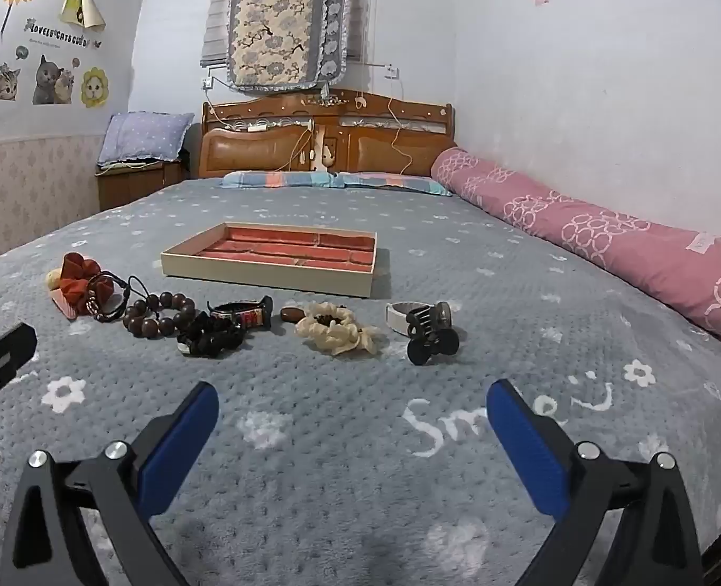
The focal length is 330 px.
The spot at (233,506) is at a depth of 145 mm.
Of the two, the spot at (114,79) and the spot at (538,44), the farther is the spot at (114,79).
The spot at (280,253) is at a depth of 572 mm.
The spot at (268,487) has a depth from the camera of 162 mm.
The segment joining the spot at (611,334) and the spot at (290,240) has a length of 597 mm.
Looking through the camera, the spot at (611,334) is about 340 mm away.
Relative to the camera, the spot at (290,240) sits at a depth of 653 mm.
